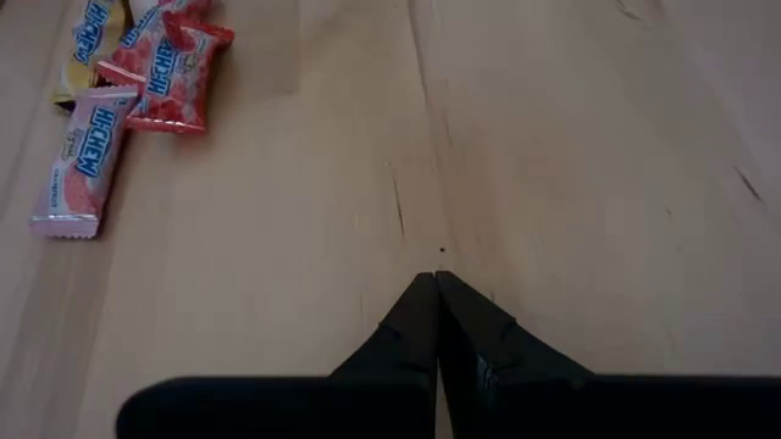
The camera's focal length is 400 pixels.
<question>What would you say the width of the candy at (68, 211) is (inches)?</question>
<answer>I'd put it at 0.7 in.</answer>
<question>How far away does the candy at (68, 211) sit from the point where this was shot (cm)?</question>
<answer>Approximately 13.4 cm.</answer>
